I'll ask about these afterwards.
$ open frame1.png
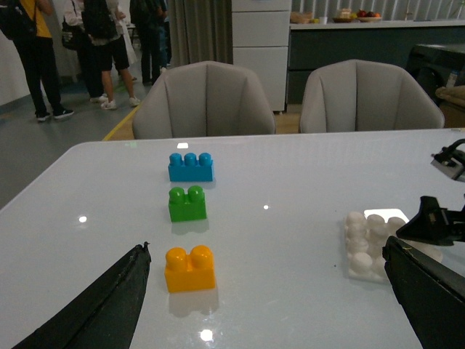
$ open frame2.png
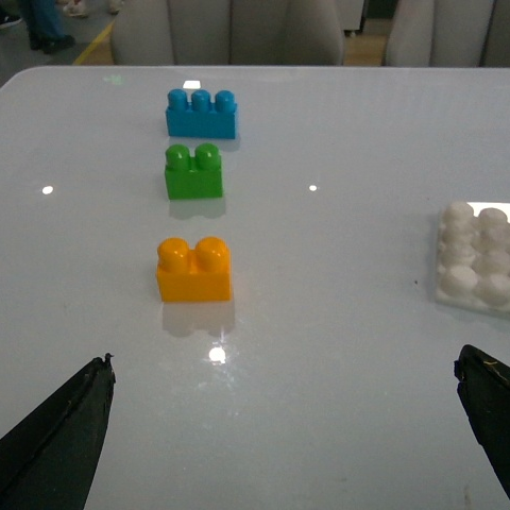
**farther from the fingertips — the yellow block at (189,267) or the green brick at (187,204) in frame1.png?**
green brick

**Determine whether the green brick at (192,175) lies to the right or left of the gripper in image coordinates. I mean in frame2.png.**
left

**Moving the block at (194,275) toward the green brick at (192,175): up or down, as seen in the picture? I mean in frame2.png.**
up

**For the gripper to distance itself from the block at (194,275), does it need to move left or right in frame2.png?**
right

